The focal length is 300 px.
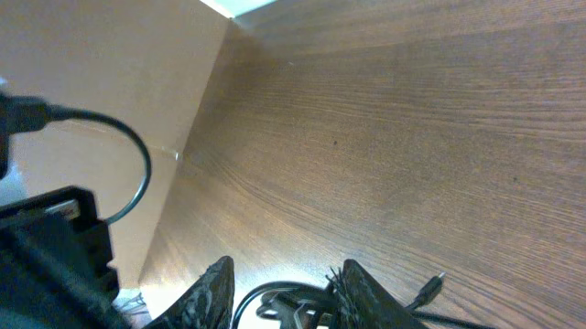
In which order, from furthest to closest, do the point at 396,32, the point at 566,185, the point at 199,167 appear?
the point at 199,167
the point at 396,32
the point at 566,185

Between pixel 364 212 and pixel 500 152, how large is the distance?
0.498ft

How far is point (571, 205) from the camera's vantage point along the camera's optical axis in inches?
8.85

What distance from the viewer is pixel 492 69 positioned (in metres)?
0.296

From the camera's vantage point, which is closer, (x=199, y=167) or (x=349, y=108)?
(x=349, y=108)

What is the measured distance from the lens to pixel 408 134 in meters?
0.343

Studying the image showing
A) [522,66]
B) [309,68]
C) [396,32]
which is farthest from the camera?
[309,68]

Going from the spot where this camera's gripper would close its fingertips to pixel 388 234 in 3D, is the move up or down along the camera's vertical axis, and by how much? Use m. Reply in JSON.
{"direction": "down", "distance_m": 0.043}

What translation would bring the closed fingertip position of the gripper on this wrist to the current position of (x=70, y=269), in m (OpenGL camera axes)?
(-0.087, -0.007, -0.021)

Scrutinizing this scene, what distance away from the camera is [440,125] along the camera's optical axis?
31.8cm

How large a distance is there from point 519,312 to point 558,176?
0.111m

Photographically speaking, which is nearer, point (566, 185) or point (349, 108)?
point (566, 185)

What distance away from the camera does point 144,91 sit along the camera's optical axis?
765mm

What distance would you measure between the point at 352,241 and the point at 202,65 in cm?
69.4

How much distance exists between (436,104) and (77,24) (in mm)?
764

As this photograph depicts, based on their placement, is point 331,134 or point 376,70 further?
point 331,134

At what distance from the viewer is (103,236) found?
0.175m

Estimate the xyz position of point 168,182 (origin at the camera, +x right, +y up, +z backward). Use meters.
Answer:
(-0.347, -0.054, -0.846)

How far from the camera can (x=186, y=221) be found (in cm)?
71.4

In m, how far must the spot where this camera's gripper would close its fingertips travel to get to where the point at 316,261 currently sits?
0.312

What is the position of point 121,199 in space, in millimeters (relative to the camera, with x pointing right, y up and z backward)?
(-445, -95, -778)

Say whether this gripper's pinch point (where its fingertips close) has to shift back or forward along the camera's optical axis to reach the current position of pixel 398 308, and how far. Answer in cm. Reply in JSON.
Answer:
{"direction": "back", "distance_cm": 3.2}

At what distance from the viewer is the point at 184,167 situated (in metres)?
0.814

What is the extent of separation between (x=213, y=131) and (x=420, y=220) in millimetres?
560

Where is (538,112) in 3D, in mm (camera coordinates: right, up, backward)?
(217, 44, -257)

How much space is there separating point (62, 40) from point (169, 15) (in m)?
0.250

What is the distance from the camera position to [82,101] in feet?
2.270
